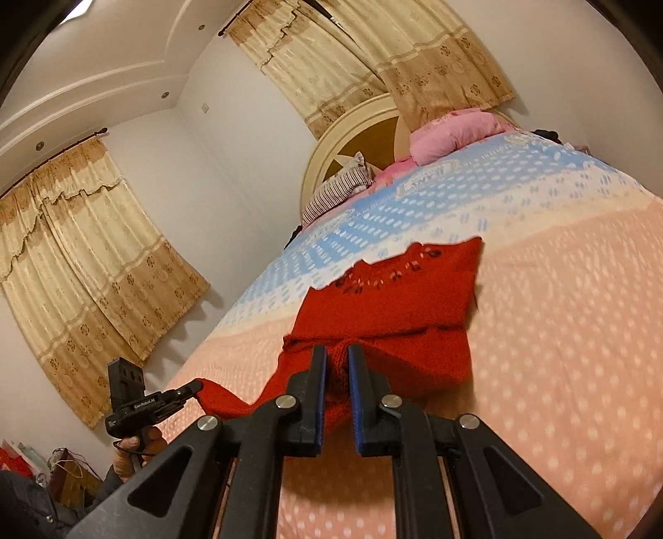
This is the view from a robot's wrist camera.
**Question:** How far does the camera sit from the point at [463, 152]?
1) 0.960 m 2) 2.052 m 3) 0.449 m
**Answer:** 1

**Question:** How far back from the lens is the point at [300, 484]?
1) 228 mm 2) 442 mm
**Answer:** 1

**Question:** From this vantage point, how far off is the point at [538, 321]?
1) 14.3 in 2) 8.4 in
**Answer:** 2

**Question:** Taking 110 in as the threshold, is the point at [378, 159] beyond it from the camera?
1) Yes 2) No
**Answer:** 2

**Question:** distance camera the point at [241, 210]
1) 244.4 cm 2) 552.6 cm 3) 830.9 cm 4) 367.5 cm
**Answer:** 1

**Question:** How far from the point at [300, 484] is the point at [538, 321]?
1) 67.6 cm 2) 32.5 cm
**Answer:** 2

